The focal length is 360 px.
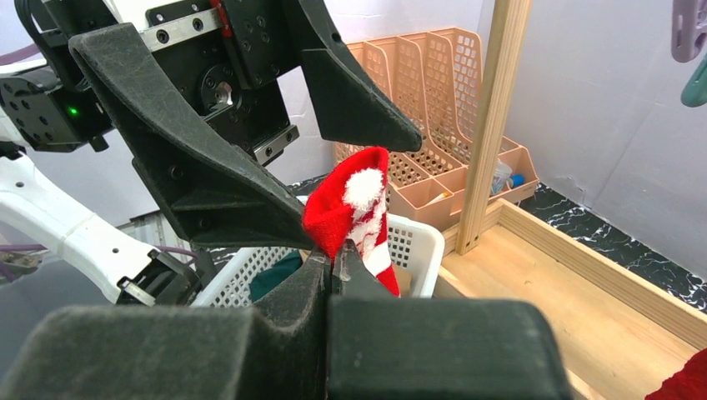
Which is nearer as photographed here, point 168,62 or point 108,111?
point 108,111

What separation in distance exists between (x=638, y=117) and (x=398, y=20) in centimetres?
48.1

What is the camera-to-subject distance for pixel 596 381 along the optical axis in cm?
45.7

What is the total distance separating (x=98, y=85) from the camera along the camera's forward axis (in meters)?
0.133

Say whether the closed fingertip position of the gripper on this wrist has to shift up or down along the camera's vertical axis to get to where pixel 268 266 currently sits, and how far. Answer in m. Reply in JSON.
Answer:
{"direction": "down", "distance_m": 0.076}

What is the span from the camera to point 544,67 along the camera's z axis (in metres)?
0.746

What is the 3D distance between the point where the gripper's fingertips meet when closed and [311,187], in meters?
0.664

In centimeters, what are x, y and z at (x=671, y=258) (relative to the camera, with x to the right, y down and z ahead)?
(55.8, 9.7, 62.9)

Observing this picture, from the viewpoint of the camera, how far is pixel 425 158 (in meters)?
0.838

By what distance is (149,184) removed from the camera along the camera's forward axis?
6.24 inches

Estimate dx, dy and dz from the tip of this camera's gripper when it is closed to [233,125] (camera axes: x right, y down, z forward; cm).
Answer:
(-5.8, -6.0, 4.6)

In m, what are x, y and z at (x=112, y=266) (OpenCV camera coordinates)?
(-0.271, 0.070, 0.402)

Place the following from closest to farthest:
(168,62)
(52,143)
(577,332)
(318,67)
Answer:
1. (168,62)
2. (318,67)
3. (52,143)
4. (577,332)

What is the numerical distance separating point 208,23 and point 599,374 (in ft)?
1.886

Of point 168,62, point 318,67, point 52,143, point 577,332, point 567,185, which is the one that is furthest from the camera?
point 567,185

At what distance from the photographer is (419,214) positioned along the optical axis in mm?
611

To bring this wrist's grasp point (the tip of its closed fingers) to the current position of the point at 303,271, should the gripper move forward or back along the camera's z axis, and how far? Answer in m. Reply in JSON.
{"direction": "back", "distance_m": 0.045}

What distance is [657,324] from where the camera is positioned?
519 millimetres

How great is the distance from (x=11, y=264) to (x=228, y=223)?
67.2 centimetres

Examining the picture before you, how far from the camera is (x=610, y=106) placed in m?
0.653

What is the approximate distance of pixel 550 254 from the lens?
623mm

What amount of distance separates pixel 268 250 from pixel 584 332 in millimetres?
472

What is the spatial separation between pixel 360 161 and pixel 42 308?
0.661 m

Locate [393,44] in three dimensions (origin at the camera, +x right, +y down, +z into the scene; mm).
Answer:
(84, -337, 762)

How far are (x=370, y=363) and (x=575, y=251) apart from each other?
0.668 metres

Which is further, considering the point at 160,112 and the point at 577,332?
the point at 577,332

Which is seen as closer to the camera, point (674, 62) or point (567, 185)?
point (674, 62)
